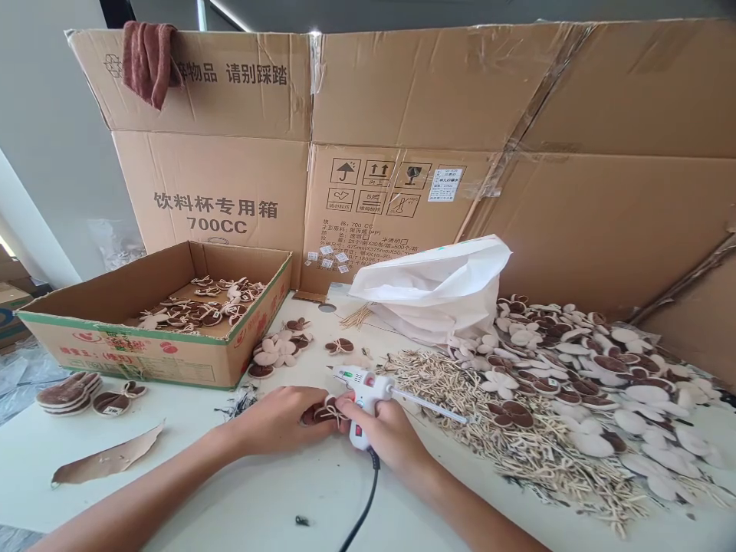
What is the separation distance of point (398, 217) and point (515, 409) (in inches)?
20.29

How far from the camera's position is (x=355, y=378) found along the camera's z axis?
0.370 meters

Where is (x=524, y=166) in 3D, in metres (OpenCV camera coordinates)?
(0.293, -0.280, 0.551)

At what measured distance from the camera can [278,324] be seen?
0.546 meters

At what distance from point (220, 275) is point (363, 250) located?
1.425 feet

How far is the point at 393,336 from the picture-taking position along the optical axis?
60.1 cm

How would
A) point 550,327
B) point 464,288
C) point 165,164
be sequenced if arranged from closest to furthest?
point 464,288, point 165,164, point 550,327

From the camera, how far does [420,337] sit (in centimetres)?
60.0

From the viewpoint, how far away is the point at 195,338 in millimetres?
277

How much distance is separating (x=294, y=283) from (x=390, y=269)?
289mm

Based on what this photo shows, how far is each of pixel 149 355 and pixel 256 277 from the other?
0.410m

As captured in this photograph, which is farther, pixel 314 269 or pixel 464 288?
pixel 314 269

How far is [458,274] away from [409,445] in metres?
0.322

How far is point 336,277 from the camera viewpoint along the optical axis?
70.4 cm

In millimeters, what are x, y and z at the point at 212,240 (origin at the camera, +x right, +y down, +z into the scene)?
(-429, -133, 604)

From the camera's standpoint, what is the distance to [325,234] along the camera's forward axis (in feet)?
2.052

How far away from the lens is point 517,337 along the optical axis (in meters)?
0.628

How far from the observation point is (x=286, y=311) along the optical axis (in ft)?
2.040

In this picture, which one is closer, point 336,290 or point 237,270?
point 237,270

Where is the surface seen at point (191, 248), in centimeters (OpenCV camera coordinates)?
(-48.4, -10.2, 58.6)

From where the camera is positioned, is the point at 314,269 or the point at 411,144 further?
the point at 314,269

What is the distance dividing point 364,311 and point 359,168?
463mm

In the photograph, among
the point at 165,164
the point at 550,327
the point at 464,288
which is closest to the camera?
the point at 464,288
